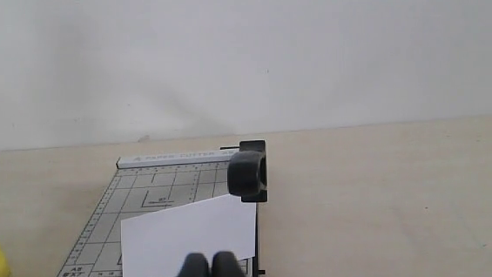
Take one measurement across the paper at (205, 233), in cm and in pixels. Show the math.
Actual size: about 13.1 cm
Edge pixels: (122, 254), (255, 221)
Apparent size = sqrt((255 - 122)^2 + (254 - 221)^2) = 137 px
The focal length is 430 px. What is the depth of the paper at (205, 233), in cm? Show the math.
Distance = focal length * actual size / apparent size = 430 * 13.1 / 137 = 41.1 cm
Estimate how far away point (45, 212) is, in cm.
56.7
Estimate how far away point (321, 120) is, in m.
0.671
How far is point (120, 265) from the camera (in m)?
0.393
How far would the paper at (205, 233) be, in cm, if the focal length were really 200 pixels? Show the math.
Distance = focal length * actual size / apparent size = 200 * 13.1 / 137 = 19.1 cm
